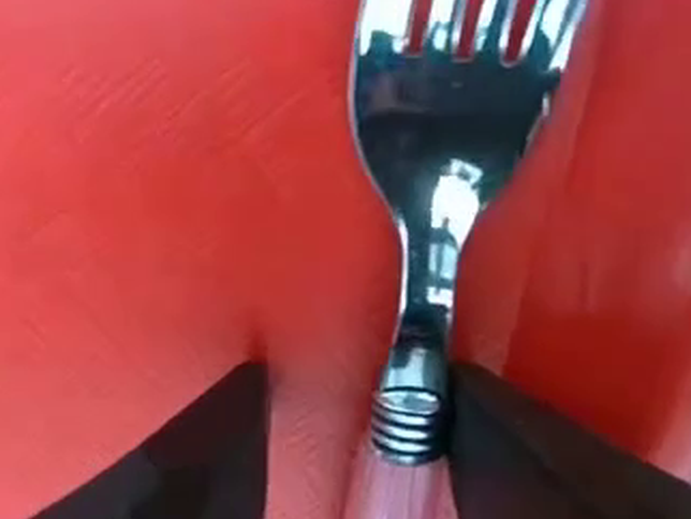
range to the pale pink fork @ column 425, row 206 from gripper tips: 3.3cm
